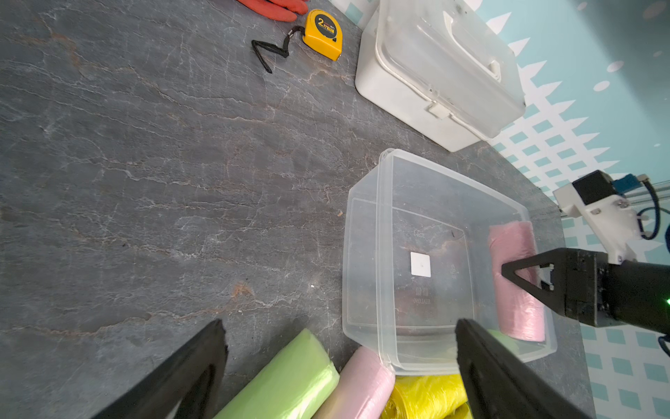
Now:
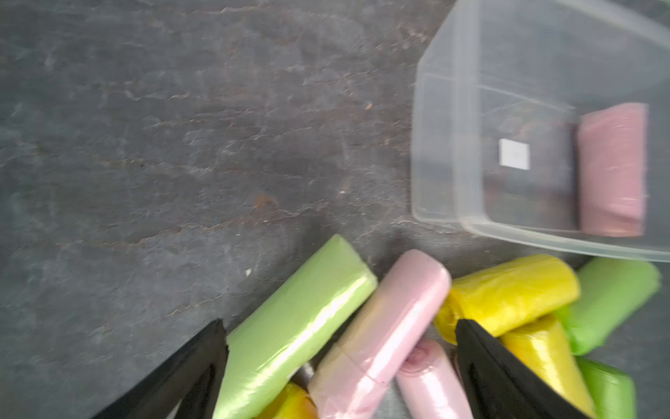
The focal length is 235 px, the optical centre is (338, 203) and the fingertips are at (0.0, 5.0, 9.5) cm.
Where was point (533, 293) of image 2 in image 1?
[452, 387]
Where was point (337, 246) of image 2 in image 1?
[308, 340]
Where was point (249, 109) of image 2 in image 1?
[243, 203]
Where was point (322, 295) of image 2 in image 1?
[291, 393]
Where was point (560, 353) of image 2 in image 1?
out of view
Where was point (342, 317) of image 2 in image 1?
[308, 416]
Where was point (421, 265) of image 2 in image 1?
[372, 361]
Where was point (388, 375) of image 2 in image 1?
out of view
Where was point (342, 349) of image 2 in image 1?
out of view
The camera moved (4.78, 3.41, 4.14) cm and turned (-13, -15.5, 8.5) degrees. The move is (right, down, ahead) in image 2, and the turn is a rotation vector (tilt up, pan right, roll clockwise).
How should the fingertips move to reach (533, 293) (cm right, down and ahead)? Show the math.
Same point in image 1: (452, 387)
Lens distortion: small, but non-square pixels can throw off triangulation
Depth ~ 21.0 cm
Right of the camera ~ 17.5 cm
Down from the camera ~ 7.6 cm
Offset = (right, down, depth) - fingertips = (17.5, 7.6, 21.0) - (0.0, 5.0, 9.5) = (17.5, 2.6, 11.5) cm
Would the fingertips close on that exact spot? no
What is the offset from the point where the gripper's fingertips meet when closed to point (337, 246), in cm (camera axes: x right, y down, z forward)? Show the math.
Same point in image 1: (308, 340)
Lens distortion: small
Without the rotation = (308, 340) rotated by (13, 15.5, -8.5) degrees = (387, 275)
Parallax in x = 387 - 337 = 50 px
Pixels from centre = 387 - 338 = 49 px
Depth = (focal length * move right - pixels from centre * move ahead) / parallax = (235 * 4.78 - 49 * 4.14) / 50 = (1123.3 - 202.86) / 50 = 920.44 / 50 = 18.4 cm
Right of the camera ~ -0.1 cm
Down from the camera ~ 3.1 cm
Offset = (right, down, depth) - fingertips = (-0.1, 3.1, 18.4) - (0.0, 5.0, 9.5) = (-0.1, -1.9, 8.9) cm
Would the fingertips close on that exact spot? no
